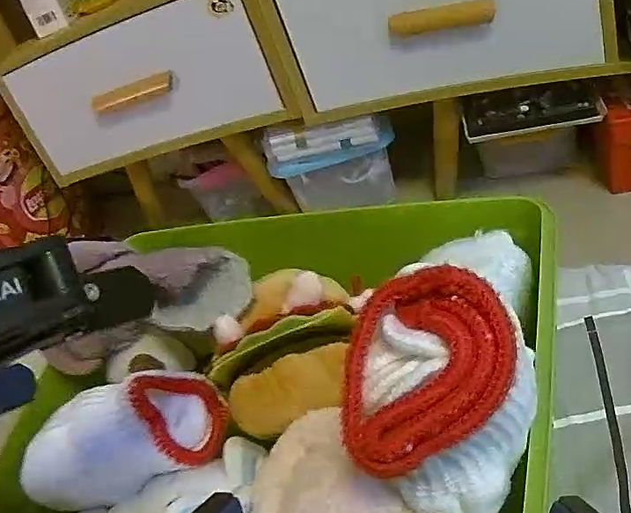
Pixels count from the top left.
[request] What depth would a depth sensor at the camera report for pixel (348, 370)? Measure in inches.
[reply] ~7.0 inches.
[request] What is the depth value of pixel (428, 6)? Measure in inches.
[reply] ~28.0 inches.
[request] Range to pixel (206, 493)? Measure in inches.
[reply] ~10.0 inches.
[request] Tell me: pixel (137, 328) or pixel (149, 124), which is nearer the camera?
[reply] Pixel (137, 328).
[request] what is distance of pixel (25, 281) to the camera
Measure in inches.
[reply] ~5.8 inches.
